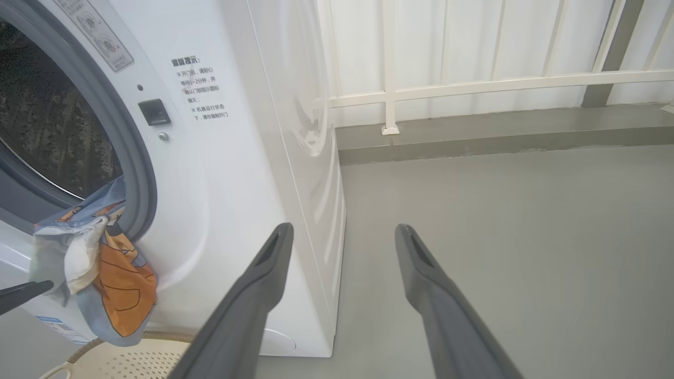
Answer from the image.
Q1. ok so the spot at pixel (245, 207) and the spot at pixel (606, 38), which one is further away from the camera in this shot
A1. the spot at pixel (606, 38)

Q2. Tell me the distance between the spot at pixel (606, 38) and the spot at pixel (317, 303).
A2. around 114.2 centimetres

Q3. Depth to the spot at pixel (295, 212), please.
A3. around 27.3 centimetres

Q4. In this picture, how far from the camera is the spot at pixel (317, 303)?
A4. around 33.9 centimetres

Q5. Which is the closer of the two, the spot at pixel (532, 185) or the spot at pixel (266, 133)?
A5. the spot at pixel (266, 133)

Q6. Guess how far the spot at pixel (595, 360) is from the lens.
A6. around 36.4 centimetres

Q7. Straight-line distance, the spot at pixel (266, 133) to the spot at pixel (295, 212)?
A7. around 9.5 centimetres

